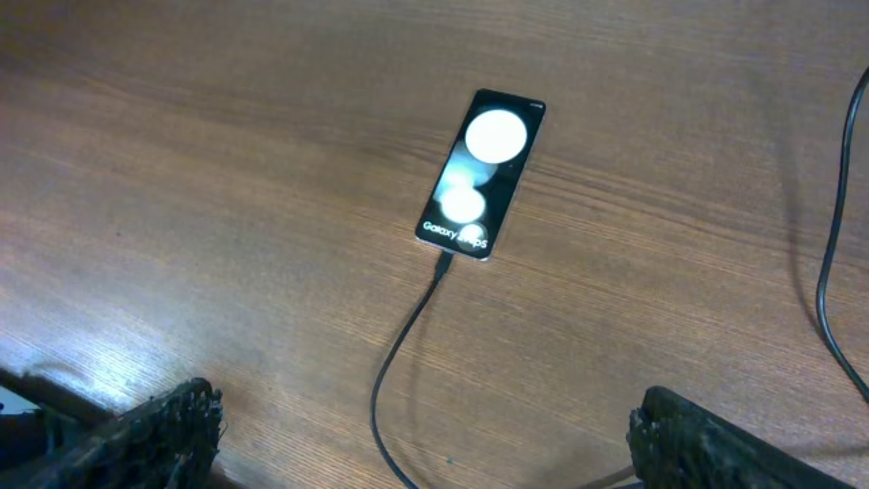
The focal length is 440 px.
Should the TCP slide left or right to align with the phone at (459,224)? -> Easy: right.
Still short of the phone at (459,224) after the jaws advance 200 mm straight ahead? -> yes
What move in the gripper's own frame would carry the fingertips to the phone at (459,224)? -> The gripper should go 24 mm right, 78 mm down and 295 mm forward.
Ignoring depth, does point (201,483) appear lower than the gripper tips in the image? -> Yes.
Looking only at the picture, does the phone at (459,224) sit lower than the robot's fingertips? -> No.
